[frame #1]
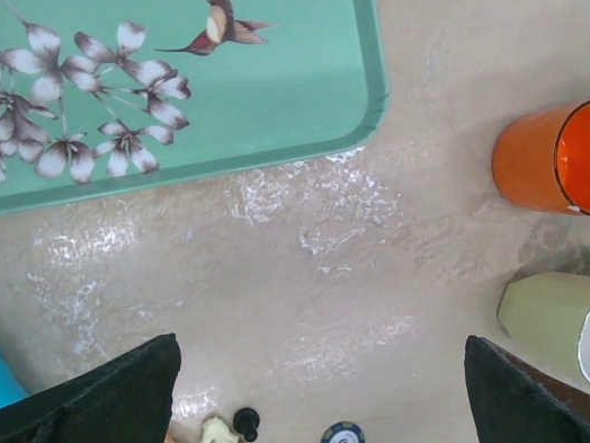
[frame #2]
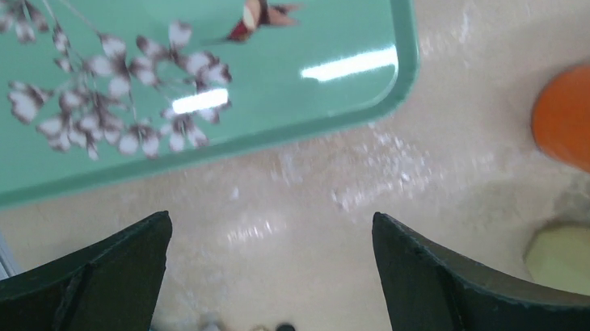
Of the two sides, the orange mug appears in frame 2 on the right.
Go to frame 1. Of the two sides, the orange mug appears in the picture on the right.
